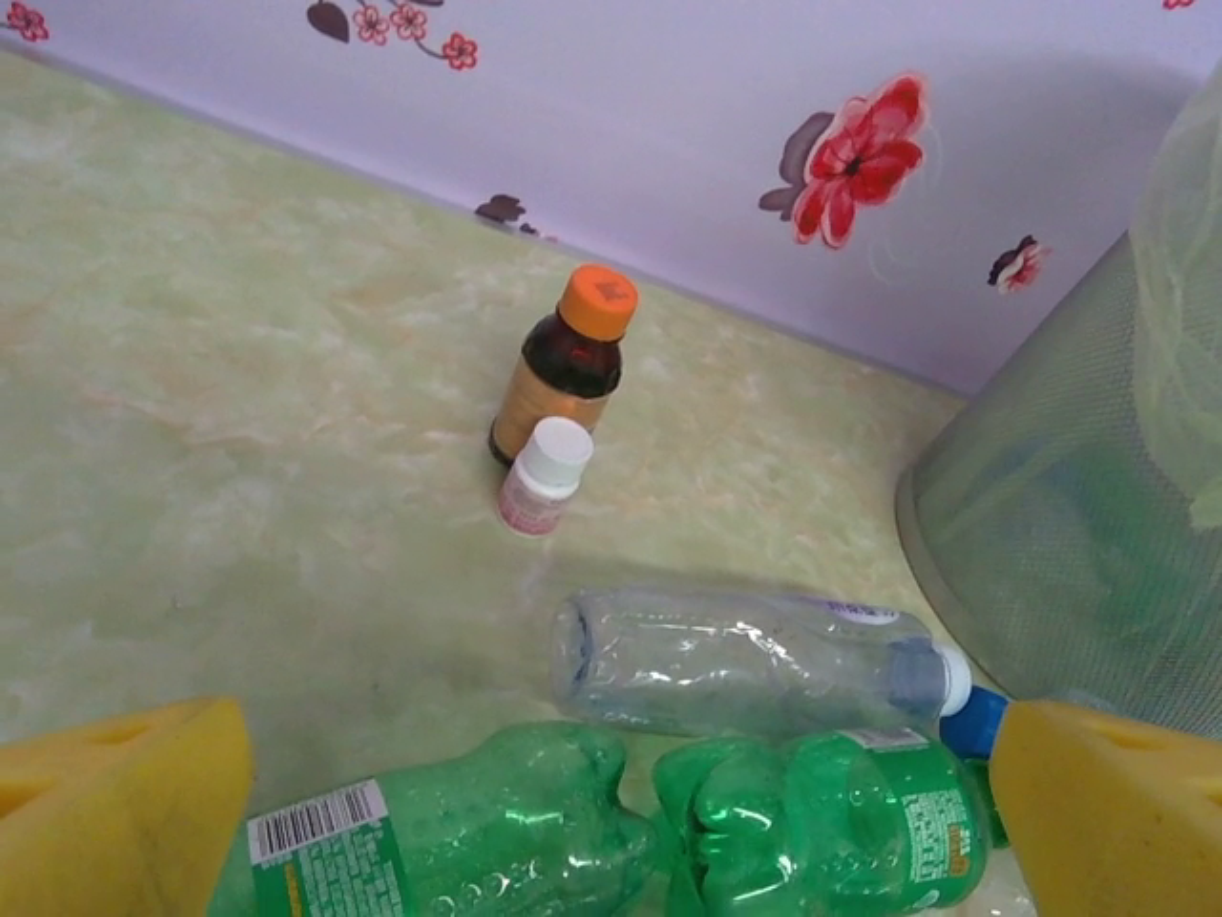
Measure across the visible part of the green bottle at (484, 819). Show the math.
True size ~ 10.1 cm
Edges: (252, 819), (642, 819)
Size in pixels = 642 - 252 = 390 px
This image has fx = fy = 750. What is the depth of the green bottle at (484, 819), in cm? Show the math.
Depth = focal length * true size / size in pixels = 750 * 10.1 / 390 = 19.4 cm
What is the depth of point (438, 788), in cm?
19.5
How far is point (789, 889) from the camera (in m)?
0.221
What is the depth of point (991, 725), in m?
0.310
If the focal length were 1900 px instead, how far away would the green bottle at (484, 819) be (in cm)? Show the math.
Depth = focal length * true size / size in pixels = 1900 * 10.1 / 390 = 49.2 cm
